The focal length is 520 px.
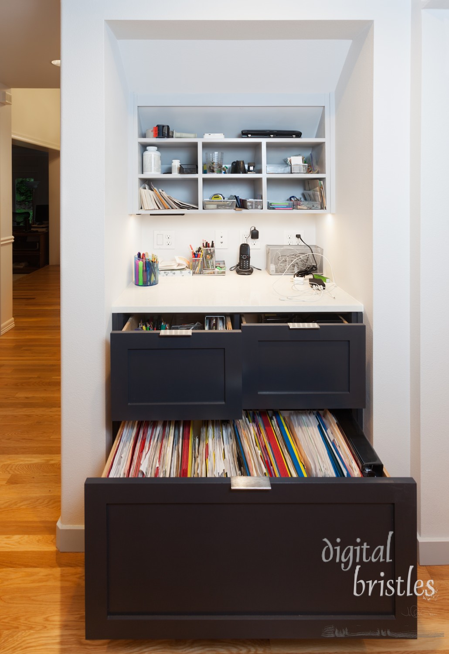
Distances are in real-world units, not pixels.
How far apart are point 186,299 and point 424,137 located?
100 cm

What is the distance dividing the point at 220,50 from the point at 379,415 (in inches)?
62.8

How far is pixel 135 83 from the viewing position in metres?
2.29

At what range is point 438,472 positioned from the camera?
73.4 inches

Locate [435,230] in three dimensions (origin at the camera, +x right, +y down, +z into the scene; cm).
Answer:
(72, -33, 178)

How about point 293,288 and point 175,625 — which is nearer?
point 175,625

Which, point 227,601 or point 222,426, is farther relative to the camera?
point 222,426

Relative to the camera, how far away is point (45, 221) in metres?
12.1

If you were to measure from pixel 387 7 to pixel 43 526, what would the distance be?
2.35 metres

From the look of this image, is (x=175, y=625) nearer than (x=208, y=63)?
Yes

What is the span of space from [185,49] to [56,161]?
8588mm

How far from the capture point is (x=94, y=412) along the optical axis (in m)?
1.87

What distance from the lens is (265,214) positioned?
2.77 m

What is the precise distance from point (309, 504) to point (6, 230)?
4.90 m

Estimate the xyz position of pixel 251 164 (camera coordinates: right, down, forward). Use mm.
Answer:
(136, -814, 2588)

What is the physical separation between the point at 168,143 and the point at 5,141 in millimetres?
3556

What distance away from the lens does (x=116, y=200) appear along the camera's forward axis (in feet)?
6.64

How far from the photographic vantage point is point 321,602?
4.52ft

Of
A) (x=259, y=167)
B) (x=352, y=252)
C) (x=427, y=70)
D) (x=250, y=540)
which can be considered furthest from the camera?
(x=259, y=167)

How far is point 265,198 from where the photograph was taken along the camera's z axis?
2449 mm

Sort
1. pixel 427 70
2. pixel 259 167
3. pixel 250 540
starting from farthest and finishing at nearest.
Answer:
pixel 259 167
pixel 427 70
pixel 250 540

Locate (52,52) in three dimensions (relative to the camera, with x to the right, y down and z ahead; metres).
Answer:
(-1.15, -1.82, 3.45)

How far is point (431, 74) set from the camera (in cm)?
173
